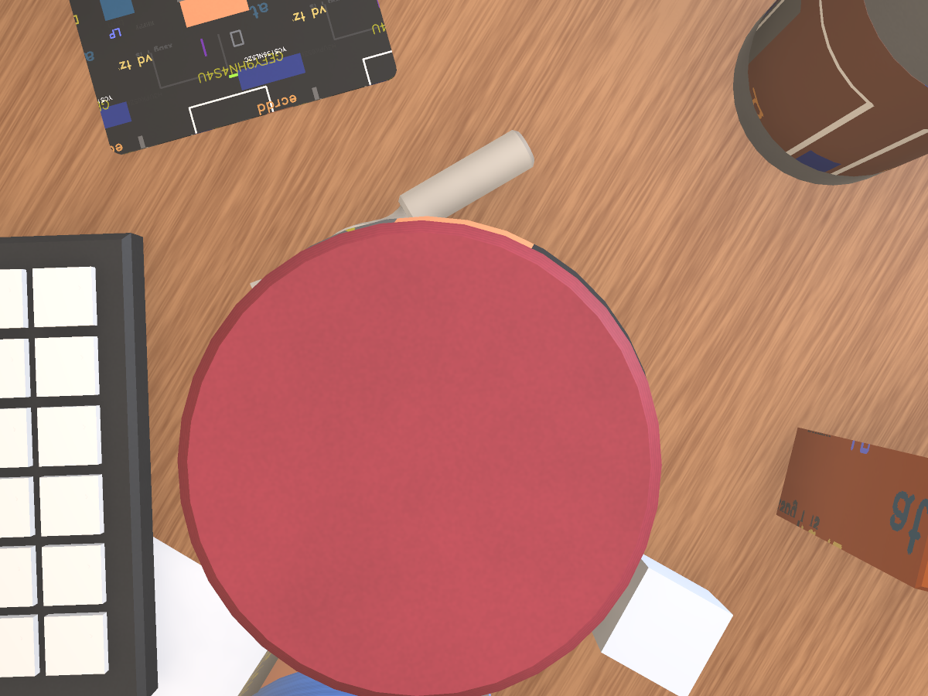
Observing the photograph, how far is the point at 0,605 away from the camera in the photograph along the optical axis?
0.263 metres

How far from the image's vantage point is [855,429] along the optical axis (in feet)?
0.917

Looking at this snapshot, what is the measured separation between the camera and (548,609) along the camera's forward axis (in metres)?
0.139

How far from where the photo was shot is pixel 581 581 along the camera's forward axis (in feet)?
0.456

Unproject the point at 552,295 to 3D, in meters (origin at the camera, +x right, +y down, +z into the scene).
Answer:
(0.013, -0.008, 0.139)

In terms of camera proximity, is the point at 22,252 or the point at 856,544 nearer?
the point at 856,544

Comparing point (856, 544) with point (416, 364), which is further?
point (856, 544)

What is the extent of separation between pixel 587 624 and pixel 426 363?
0.044m

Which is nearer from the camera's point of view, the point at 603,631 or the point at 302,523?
the point at 302,523

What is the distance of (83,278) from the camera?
26.3 centimetres

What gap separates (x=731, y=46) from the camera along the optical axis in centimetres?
28.0

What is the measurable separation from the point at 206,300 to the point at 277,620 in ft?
0.517

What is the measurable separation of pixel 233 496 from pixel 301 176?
15.8 centimetres

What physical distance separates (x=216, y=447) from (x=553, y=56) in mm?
183

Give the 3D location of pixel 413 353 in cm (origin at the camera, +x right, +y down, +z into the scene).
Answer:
(-0.7, 0.1, 13.9)

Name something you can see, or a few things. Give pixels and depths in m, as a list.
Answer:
- block (663, 627): 0.254 m

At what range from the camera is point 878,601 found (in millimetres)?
280

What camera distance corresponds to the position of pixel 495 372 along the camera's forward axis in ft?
0.456
